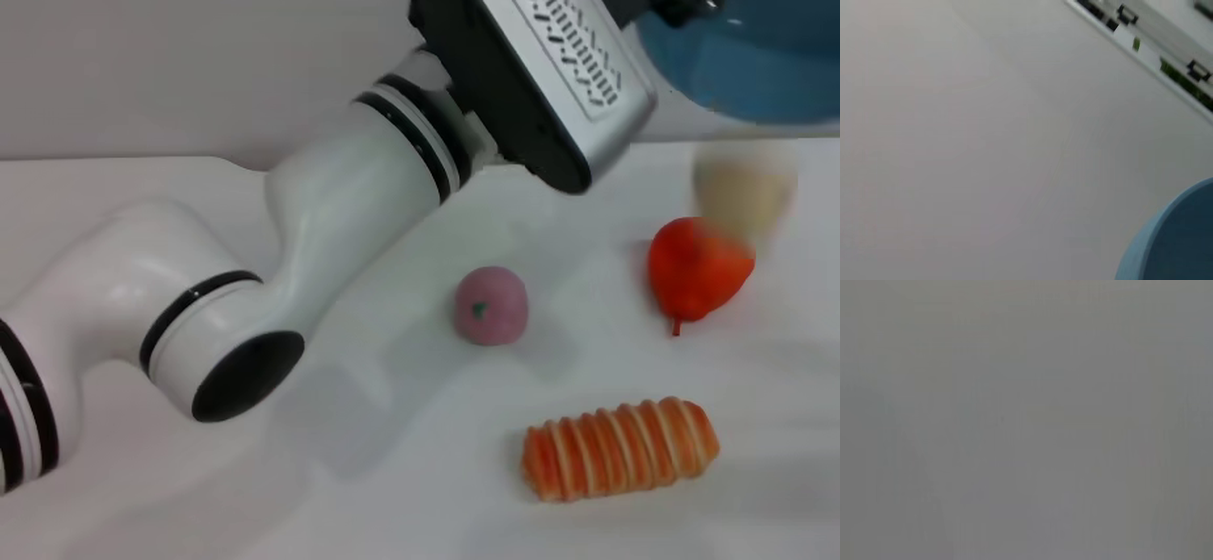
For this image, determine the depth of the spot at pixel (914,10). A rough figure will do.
around 82 centimetres
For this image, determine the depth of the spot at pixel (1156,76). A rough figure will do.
around 104 centimetres
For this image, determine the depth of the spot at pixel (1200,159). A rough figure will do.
around 86 centimetres
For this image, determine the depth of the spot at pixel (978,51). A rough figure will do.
around 80 centimetres
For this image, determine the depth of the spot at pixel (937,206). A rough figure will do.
around 54 centimetres
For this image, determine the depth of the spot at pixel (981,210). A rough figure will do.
around 56 centimetres
